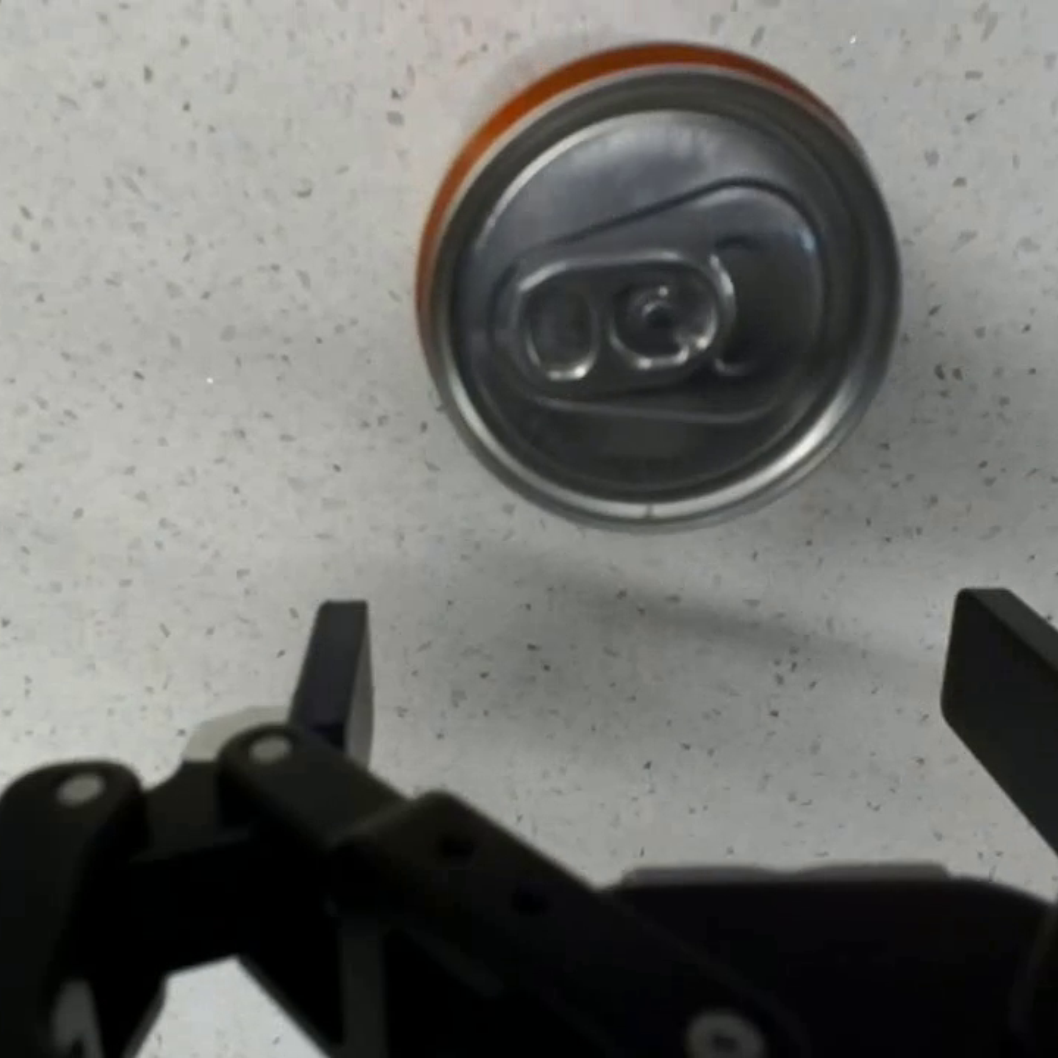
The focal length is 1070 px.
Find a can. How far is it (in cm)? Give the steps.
Pixel: (660, 262)
Opposite edges: (416, 285), (898, 285)
Size in pixels = 898 − 416 = 482 px
Real size ≈ 5.4 cm
Distance = focal length × real size / size in pixels = 1070 × 5.4 / 482 = 12.0 cm
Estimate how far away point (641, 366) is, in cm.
12.5
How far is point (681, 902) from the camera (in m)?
0.09
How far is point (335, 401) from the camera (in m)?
0.24
